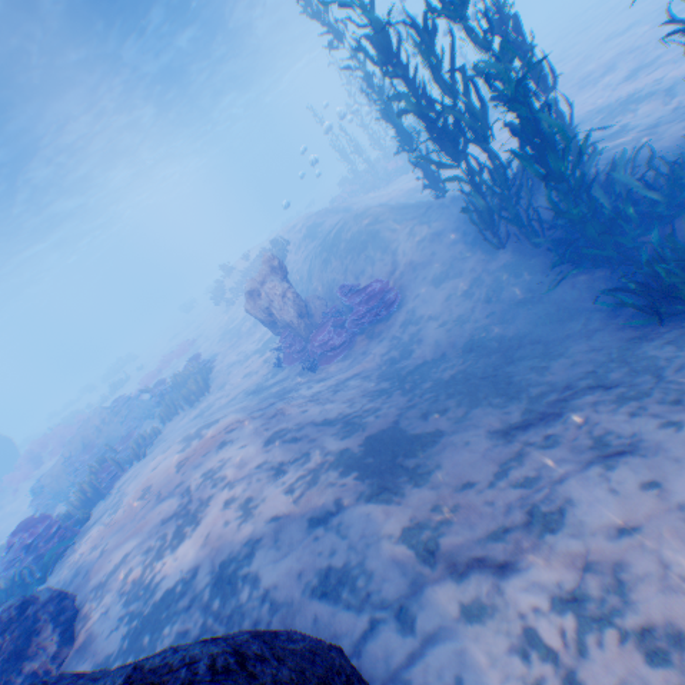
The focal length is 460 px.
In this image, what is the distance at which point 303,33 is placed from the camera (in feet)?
129

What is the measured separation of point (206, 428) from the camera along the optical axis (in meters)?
9.46

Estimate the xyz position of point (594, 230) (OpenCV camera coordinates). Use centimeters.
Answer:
(381, -174, 733)

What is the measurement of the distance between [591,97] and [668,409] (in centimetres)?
1544

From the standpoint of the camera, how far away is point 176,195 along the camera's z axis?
7251cm

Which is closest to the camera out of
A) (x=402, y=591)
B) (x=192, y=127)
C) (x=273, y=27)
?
(x=402, y=591)

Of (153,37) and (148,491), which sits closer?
(148,491)

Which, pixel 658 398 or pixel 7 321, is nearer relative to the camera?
pixel 658 398

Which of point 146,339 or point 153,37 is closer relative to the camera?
point 153,37

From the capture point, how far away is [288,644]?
298cm

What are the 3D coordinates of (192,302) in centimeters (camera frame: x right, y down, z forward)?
(-1596, -429, 4668)

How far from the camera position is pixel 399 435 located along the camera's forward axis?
19.9 feet

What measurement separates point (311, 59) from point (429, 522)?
60.3 metres

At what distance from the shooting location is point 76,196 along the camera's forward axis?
106 ft

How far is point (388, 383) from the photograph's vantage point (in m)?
8.62

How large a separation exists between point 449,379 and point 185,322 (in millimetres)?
33736

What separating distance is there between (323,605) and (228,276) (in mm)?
26254

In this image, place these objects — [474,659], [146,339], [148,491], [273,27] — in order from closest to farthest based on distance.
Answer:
[474,659], [148,491], [273,27], [146,339]

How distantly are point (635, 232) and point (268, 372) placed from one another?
1007cm

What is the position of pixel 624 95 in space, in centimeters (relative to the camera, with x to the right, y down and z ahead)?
(799, -713, 1360)

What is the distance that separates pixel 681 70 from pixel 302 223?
14282 mm

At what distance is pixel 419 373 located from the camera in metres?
8.46

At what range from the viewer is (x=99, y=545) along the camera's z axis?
7.70 meters
